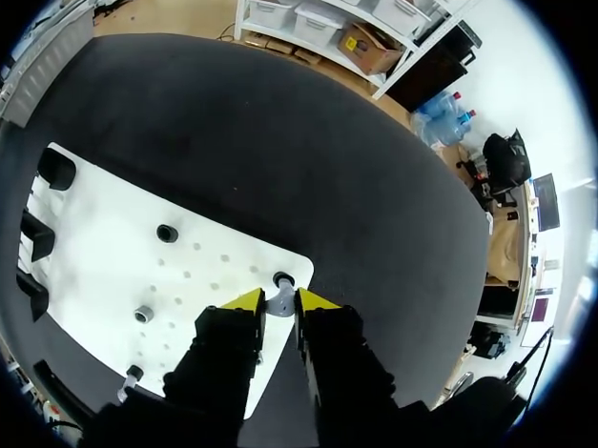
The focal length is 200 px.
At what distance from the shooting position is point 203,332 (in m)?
0.068

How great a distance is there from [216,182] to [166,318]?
10.1cm

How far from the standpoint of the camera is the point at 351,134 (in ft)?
0.551

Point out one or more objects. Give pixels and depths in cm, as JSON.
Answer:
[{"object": "small lavender earbud", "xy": [280, 298], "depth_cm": 9.7}]

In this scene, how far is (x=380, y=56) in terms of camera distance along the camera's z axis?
83.4 cm

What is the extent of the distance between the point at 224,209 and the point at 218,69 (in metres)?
0.139

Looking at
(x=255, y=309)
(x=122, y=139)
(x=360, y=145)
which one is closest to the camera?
(x=255, y=309)

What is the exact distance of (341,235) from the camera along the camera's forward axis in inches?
6.01

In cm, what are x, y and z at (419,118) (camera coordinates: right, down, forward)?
(97.7, -82.6, 124.2)

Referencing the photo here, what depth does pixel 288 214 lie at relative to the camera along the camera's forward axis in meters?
0.142

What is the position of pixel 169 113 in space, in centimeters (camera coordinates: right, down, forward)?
(-10.5, -9.0, 12.1)

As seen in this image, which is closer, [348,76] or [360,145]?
[360,145]

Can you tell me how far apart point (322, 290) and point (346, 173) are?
0.312 ft

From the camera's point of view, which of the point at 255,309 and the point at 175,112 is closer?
the point at 255,309

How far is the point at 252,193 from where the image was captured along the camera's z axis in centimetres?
13.6

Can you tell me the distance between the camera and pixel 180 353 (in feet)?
0.330

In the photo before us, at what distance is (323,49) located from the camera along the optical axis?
940 mm
